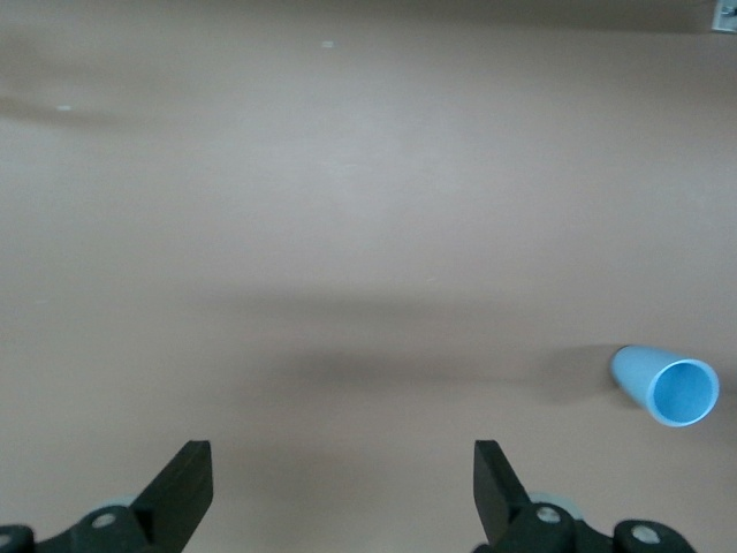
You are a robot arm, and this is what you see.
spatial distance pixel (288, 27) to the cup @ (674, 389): 63 centimetres
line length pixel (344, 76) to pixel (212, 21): 16 centimetres
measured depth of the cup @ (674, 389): 54 centimetres
